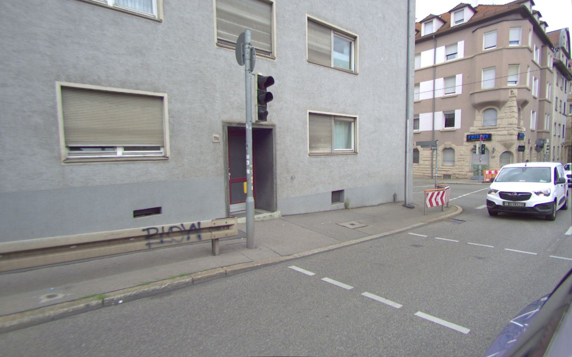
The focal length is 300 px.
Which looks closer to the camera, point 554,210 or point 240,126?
point 240,126

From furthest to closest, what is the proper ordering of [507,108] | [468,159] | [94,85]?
[468,159] > [507,108] > [94,85]

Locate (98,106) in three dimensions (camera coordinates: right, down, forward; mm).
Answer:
(-3378, -1211, 5448)

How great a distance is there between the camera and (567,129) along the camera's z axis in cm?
4515

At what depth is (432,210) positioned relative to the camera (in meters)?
10.7

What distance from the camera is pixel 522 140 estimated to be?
26418 millimetres

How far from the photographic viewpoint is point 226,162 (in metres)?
7.05

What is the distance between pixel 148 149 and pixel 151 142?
0.17 m

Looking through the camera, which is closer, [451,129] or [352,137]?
[352,137]

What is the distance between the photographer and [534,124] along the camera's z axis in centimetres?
2950

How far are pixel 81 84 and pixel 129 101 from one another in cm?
80

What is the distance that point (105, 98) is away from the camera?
553 cm

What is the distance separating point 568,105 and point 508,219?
52.1m

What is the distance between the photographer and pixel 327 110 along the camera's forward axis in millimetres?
9398

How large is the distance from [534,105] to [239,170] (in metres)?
33.8

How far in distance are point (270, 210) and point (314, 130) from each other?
9.41ft

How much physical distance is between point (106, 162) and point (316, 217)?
528 cm

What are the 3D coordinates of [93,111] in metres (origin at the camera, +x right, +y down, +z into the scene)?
(-3.44, -1.12, 5.39)

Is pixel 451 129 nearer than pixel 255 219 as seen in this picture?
No

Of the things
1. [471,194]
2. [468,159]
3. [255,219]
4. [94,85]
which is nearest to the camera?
[94,85]

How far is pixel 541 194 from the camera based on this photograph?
9142mm

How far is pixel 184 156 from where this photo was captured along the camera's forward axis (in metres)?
6.44

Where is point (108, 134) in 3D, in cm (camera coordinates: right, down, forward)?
(-326, -73, 555)
